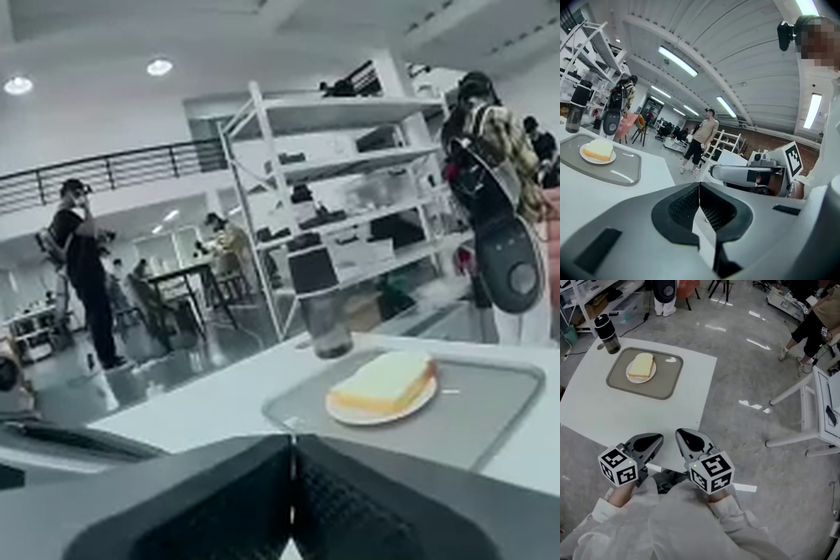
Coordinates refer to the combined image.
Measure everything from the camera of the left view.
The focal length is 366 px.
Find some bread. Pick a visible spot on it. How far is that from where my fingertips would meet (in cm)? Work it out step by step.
Where the fingertips would meet: at (276, 429), depth ≈ 10.7 cm
Bread: at (381, 384), depth ≈ 46.4 cm
Ahead = object depth - fingertip depth = 46.4 - 10.7 = 35.7 cm
Right of the fingertips ≈ 11.5 cm
Down from the fingertips ≈ 11.5 cm
Total distance = √(ahead² + right² + down²) = √(35.7² + 11.5² + 11.5²) = 39.2 cm
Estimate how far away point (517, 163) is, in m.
1.578
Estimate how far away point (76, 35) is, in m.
2.013
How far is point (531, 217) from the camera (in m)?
1.576
